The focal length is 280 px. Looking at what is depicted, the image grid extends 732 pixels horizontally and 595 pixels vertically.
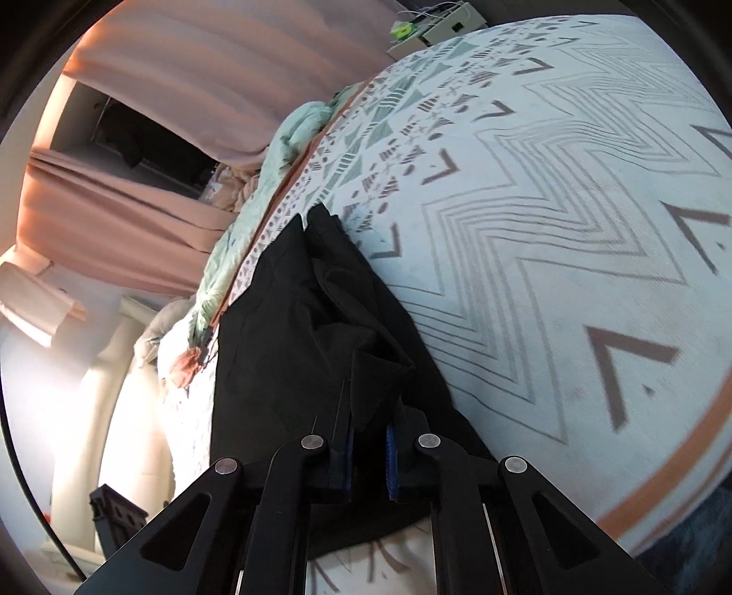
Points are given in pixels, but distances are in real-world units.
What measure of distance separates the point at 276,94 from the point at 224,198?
652 millimetres

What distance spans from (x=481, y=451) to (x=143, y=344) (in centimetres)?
170.7

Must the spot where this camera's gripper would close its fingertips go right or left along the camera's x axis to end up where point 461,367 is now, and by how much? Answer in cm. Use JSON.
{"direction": "right", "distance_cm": 4.7}

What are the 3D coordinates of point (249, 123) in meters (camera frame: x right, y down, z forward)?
(-0.648, -1.011, 1.146)

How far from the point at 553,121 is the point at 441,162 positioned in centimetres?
10.8

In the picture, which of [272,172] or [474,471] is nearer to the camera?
[474,471]

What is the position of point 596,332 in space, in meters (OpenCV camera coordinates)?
(0.094, 0.008, 0.091)

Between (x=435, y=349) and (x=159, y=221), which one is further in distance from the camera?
(x=159, y=221)

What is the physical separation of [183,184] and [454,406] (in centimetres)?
213.3

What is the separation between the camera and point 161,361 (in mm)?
1147

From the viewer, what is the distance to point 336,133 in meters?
0.603

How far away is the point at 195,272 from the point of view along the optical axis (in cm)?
153.5

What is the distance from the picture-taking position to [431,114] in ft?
0.872

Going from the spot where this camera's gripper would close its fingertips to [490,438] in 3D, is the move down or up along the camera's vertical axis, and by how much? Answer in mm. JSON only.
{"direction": "down", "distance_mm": 21}

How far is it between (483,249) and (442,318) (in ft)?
0.157

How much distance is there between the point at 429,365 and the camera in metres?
0.160

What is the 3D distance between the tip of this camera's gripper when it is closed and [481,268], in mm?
91

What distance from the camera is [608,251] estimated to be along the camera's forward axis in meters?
0.093

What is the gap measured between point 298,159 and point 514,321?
39.62 inches

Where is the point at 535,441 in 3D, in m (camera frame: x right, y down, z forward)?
(0.070, 0.054, 0.096)

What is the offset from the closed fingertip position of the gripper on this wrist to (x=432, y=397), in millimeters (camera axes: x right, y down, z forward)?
(31, 7, 13)

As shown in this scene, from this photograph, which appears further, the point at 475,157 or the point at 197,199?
the point at 197,199

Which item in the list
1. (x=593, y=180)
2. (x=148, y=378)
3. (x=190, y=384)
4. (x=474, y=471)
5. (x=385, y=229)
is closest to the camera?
(x=474, y=471)

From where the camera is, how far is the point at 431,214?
201 mm

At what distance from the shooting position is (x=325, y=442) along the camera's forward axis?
3.00 inches

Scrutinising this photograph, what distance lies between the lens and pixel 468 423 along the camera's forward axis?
12.7 centimetres

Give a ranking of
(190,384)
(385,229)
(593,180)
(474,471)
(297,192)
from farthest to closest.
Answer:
1. (190,384)
2. (297,192)
3. (385,229)
4. (593,180)
5. (474,471)
